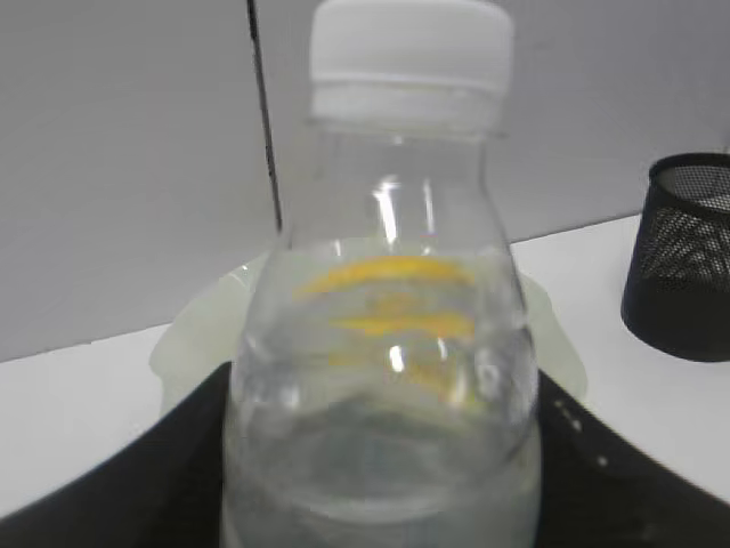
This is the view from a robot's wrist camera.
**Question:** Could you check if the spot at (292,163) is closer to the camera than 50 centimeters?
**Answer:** yes

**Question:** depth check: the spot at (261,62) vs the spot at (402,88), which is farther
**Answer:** Of the two, the spot at (261,62) and the spot at (402,88), the farther is the spot at (402,88).

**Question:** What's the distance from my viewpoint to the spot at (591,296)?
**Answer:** The camera depth at the spot at (591,296) is 39.2 centimeters.

